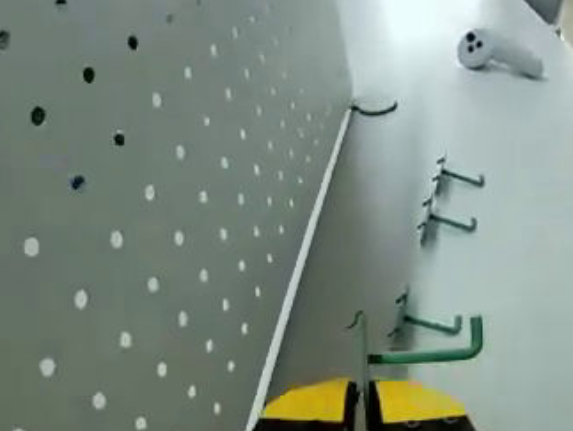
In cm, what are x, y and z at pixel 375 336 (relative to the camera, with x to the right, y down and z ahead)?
(5.7, 8.1, 23.6)

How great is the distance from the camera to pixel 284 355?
0.244 metres

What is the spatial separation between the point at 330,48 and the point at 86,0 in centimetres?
30.4

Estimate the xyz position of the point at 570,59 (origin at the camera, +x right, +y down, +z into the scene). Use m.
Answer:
(0.435, -0.250, 0.427)

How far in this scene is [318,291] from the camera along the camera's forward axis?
27.4 cm

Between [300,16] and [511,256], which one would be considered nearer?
[511,256]

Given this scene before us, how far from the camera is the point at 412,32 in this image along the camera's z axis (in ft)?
2.000

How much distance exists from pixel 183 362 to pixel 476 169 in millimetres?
296

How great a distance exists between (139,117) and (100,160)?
2.6 centimetres

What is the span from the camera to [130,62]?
12.4 cm

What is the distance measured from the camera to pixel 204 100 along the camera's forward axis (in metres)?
0.171

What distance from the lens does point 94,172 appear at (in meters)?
0.114

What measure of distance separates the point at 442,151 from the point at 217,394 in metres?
0.301

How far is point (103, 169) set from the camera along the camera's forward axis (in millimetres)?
118

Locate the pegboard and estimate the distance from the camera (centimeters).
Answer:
(50, 144), 9.6 centimeters

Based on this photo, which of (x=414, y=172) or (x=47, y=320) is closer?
(x=47, y=320)

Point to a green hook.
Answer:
(421,355)

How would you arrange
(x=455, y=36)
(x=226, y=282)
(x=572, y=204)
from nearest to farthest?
(x=226, y=282) → (x=572, y=204) → (x=455, y=36)

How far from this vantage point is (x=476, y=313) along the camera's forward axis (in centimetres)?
22.2
